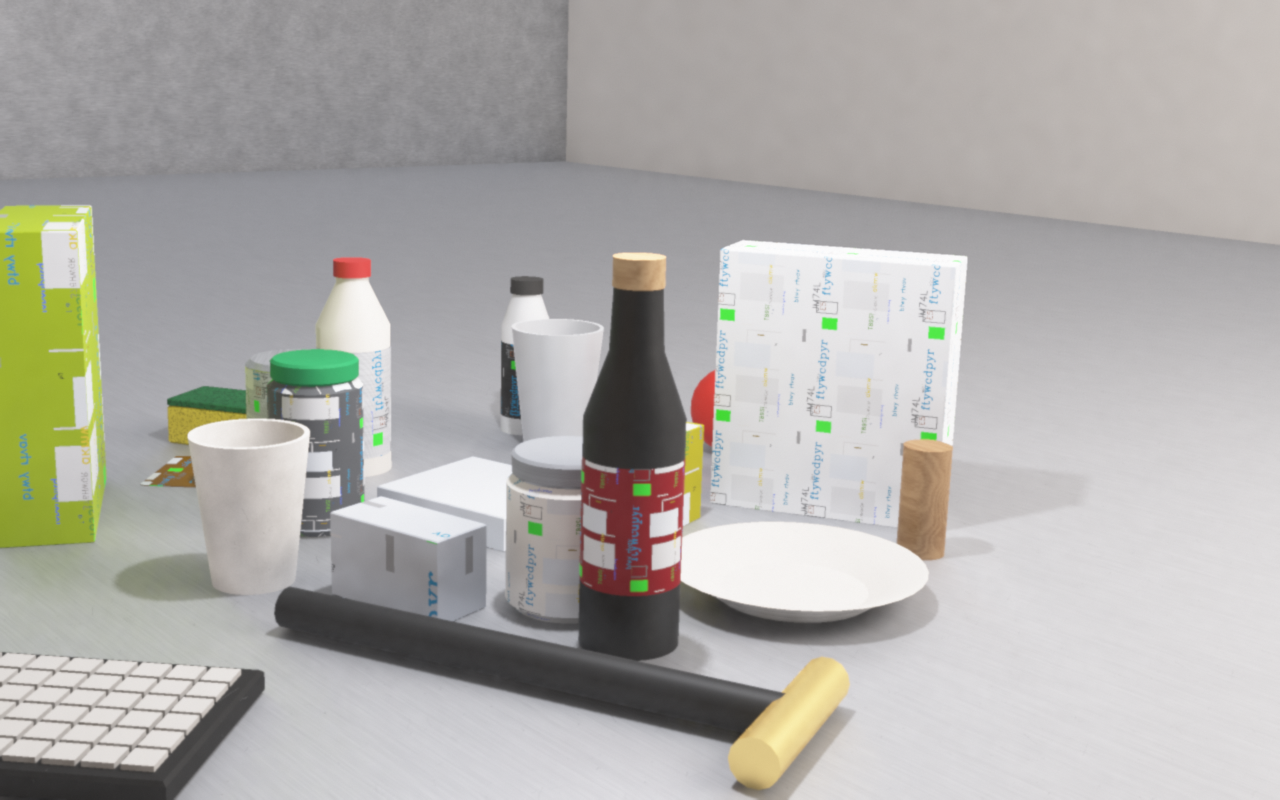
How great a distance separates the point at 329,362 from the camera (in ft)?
3.40

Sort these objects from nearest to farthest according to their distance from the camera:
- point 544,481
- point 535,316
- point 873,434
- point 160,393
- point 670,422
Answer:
point 670,422 → point 544,481 → point 873,434 → point 535,316 → point 160,393

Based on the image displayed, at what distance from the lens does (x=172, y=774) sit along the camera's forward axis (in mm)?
681

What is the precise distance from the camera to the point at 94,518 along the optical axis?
3.392ft

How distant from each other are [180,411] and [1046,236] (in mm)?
2166

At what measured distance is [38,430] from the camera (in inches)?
39.39

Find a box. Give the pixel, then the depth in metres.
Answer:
(49, 378), 0.995 metres

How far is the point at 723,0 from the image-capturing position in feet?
13.37

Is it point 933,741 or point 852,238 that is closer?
point 933,741

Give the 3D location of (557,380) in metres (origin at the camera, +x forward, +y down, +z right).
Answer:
(1.263, -0.017, -0.070)

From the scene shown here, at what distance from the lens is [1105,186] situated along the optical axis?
10.757 feet

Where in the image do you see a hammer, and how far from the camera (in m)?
[594,676], 0.789 m

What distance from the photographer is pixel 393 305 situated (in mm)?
2000

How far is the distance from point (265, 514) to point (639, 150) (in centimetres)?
359.0

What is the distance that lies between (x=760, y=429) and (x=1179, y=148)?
2330 mm

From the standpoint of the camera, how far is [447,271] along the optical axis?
2316 millimetres

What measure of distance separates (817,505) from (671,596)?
29.7cm

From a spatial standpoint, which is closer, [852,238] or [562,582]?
[562,582]

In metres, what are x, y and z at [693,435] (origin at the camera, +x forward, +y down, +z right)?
(1.094, 0.026, 0.040)
